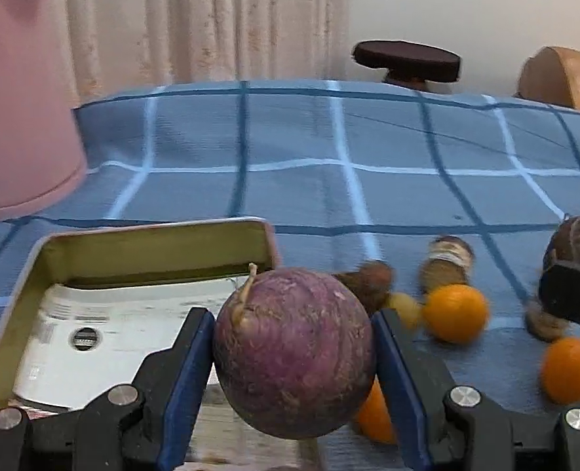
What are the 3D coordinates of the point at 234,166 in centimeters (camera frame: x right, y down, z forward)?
(-5.6, -7.0, 40.0)

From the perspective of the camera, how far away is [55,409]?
6.74 inches

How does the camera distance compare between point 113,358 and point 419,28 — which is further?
point 419,28

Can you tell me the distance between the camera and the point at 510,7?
1.946m

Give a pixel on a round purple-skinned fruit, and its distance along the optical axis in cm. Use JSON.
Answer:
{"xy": [294, 353], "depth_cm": 9.4}

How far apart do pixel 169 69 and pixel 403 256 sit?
4.229 feet

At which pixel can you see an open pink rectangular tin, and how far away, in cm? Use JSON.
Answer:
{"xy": [155, 235], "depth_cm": 23.9}

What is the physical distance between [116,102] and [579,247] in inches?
18.11

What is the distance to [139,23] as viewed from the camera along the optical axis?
3.528ft

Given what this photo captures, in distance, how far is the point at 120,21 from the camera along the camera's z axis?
1037 millimetres

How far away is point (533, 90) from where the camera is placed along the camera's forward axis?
1574 mm

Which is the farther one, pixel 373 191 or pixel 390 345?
pixel 373 191

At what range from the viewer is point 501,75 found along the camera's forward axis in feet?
7.243

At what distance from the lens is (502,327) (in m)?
0.230

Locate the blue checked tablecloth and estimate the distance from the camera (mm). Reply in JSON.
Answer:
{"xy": [286, 156], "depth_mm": 403}

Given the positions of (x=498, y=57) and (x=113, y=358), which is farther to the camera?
(x=498, y=57)

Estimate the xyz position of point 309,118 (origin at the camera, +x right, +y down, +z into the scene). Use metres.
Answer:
(0.021, -0.128, 0.428)

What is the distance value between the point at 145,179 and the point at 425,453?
369 millimetres

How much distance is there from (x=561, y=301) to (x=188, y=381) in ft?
0.375

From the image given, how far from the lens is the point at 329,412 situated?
0.095 metres
